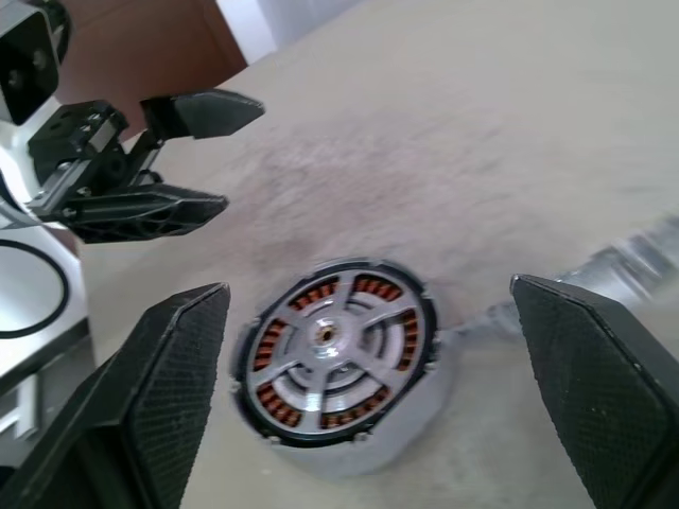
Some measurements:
Behind the point at (314,352), at a greater camera distance, sits the point at (220,267), by 11.1 cm.
As for the spoked rotor @ (330,340) and the point at (639,443), the farther away is the spoked rotor @ (330,340).
From the viewpoint of this photo, the point at (432,270) is 20.7 cm away.
The camera sees the point at (386,298) at a depth of 17.9 cm.
